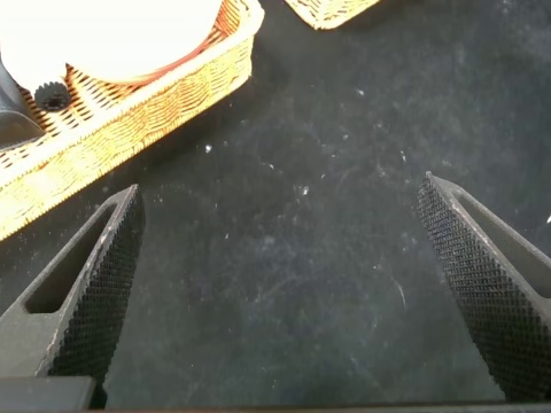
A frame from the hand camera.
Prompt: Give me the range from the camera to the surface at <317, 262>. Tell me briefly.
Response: Looks like 0.304 meters.

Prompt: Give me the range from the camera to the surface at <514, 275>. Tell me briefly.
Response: Looks like 0.083 meters.

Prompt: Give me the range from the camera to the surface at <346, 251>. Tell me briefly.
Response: Looks like 0.311 meters.

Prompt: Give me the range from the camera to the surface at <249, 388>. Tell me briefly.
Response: Looks like 0.266 meters.

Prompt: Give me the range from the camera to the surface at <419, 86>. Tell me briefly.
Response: Looks like 0.378 meters.

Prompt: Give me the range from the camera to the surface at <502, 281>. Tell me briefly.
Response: Looks like 0.085 meters.

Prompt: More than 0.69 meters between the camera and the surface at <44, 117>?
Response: No.

